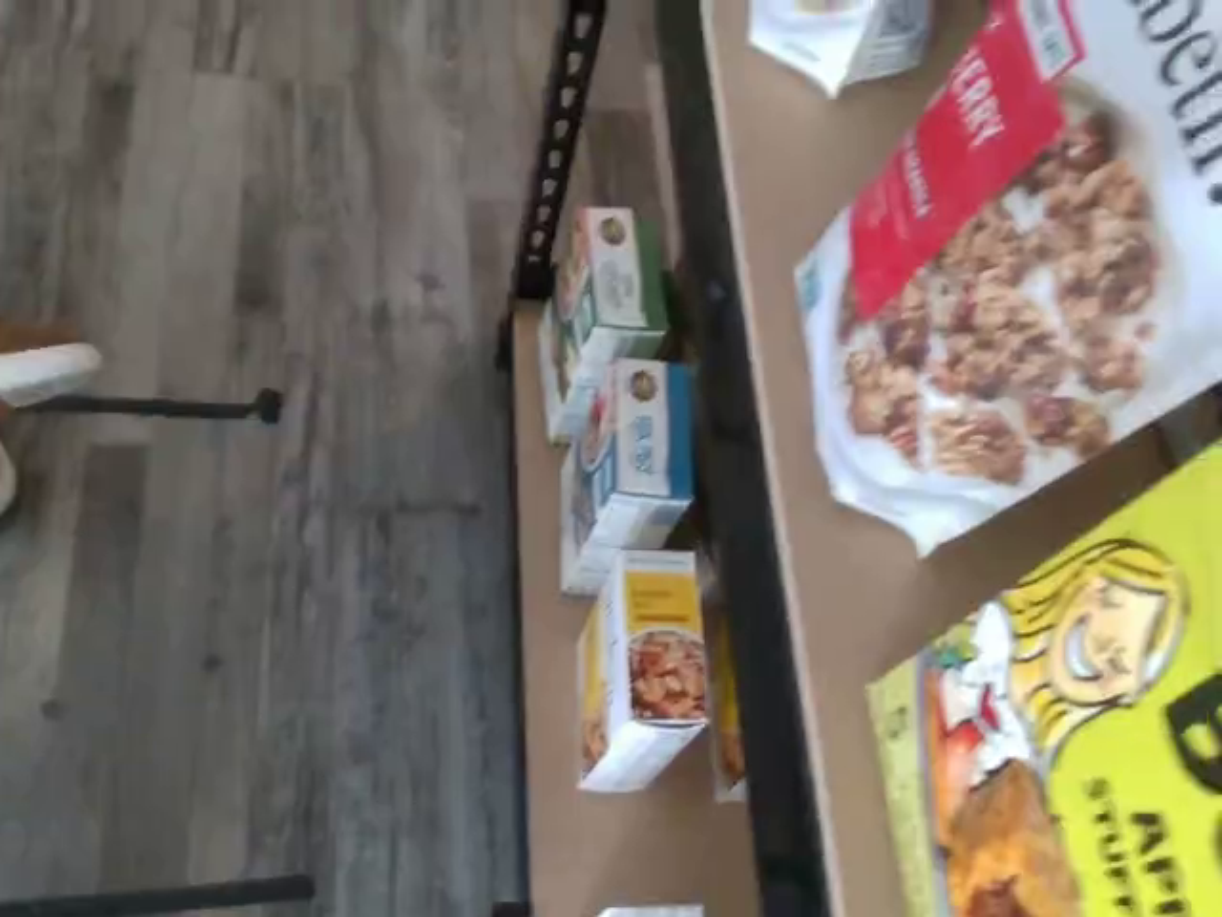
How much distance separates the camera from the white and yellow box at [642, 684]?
812 mm, roughly.
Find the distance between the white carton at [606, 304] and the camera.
It's about 949 mm away.
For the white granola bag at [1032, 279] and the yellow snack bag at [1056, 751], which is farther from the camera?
The white granola bag sits farther back.
